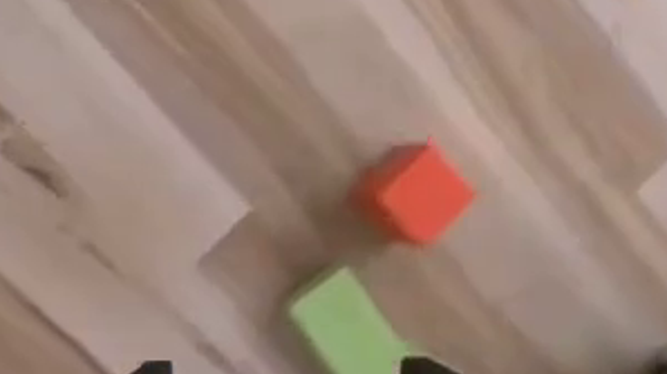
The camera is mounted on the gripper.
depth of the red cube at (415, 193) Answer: 28.6cm
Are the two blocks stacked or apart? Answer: The two blocks are sitting apart, not stacked.
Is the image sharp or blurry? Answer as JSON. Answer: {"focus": "blurry"}
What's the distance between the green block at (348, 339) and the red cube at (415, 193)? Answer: 6.5cm
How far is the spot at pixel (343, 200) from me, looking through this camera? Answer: 30.8cm
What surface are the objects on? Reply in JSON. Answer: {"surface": "wood-look planks"}
